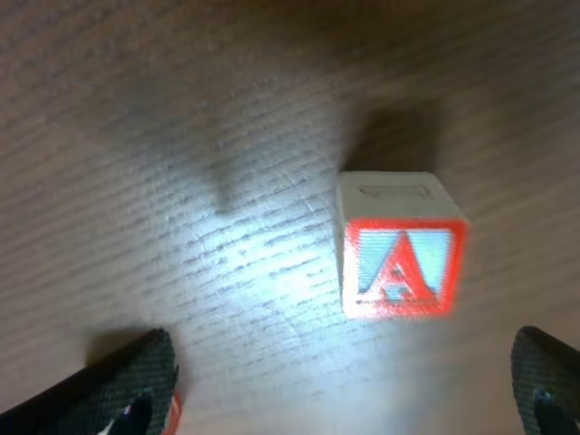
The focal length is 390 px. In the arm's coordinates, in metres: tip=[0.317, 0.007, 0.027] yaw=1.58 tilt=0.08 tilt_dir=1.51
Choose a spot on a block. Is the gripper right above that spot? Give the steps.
Block: pixel (404, 225)
Where the gripper would land: (327, 268)
Offset right in the image ≈ 0.016 m
Offset up in the image ≈ 0.031 m
Image right, in the arm's axes = (cos(yaw), sin(yaw)) = (cos(1.58), sin(1.58)) = (-0.009, 1.000)
Image up, in the arm's axes = (-sin(yaw), cos(yaw)) = (-1.000, -0.009)
Move = offset right * image right + offset up * image up = 0.016 * (-0.009, 1.000) + 0.031 * (-1.000, -0.009) = (-0.031, 0.016) m
Goal = tip + move = (0.317, 0.007) + (-0.031, 0.016) = (0.286, 0.023) m
Distance to move = sqrt((-0.031)^2 + 0.016^2) = 0.035 m
Lined up (within 0.02 m)? 0.035 >= 0.02, so no
